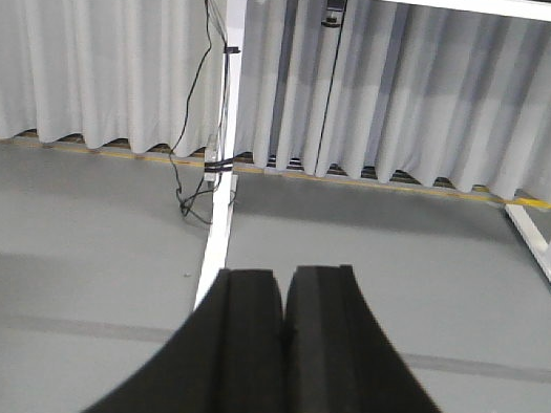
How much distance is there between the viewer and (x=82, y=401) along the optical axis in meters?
1.093

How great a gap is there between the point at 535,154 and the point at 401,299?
2.914ft

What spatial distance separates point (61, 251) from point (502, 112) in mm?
1507

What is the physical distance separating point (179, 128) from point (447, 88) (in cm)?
95.2

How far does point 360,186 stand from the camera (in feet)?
6.405

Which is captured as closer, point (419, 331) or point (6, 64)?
point (419, 331)

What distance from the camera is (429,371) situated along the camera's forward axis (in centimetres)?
127.3

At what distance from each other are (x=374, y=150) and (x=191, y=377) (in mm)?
1903

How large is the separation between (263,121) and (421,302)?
803 millimetres

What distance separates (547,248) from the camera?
1.655m

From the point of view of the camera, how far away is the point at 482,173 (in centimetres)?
196.0

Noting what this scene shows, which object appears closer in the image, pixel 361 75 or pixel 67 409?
pixel 67 409

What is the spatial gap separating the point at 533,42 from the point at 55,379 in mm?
1680

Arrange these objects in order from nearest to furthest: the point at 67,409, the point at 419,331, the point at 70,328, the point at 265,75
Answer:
1. the point at 67,409
2. the point at 70,328
3. the point at 419,331
4. the point at 265,75

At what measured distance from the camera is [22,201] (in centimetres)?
162.5

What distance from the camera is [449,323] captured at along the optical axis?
1.414 m

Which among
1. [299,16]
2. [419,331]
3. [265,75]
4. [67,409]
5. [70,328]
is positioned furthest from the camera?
[265,75]

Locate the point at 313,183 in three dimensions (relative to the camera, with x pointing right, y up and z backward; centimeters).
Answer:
(14.2, 8.5, -192.8)

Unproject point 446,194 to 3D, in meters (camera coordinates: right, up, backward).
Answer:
(0.654, 0.047, -1.968)

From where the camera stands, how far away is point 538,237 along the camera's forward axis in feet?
5.756

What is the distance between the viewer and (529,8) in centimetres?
92.7

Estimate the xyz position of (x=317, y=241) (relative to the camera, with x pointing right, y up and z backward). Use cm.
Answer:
(13.3, -11.1, -164.4)

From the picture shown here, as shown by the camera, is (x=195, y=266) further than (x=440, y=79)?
No
